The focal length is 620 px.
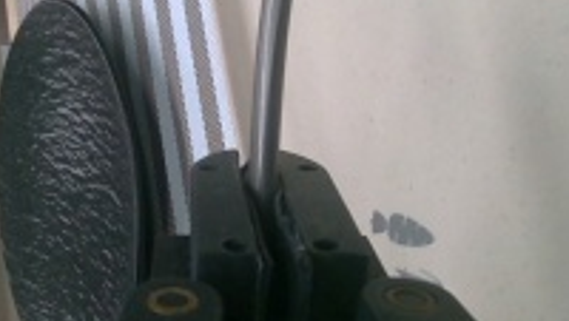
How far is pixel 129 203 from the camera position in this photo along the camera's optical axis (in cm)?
26.6

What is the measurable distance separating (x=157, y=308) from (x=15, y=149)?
34.8cm

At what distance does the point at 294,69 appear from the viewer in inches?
7.82

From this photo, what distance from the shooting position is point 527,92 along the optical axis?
14.4 cm

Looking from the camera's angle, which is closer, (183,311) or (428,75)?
(183,311)

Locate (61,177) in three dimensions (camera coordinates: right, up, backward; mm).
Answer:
(-127, -10, -337)

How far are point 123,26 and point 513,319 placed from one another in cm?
21.7

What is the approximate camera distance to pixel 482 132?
0.499 feet

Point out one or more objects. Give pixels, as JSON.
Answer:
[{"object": "thin metal handle", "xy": [271, 69]}]

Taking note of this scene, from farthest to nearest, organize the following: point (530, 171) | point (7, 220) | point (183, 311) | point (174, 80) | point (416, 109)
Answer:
point (7, 220) → point (174, 80) → point (416, 109) → point (530, 171) → point (183, 311)

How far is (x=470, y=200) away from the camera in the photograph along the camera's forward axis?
15.6cm

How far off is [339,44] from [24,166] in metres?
0.263

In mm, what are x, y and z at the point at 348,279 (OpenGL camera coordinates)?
(7, -14, -76)

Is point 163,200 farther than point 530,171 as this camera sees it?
Yes

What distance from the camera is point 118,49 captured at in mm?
296

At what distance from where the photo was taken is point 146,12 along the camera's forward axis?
272mm

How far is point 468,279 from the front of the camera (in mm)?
157

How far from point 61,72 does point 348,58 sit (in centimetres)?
19.6
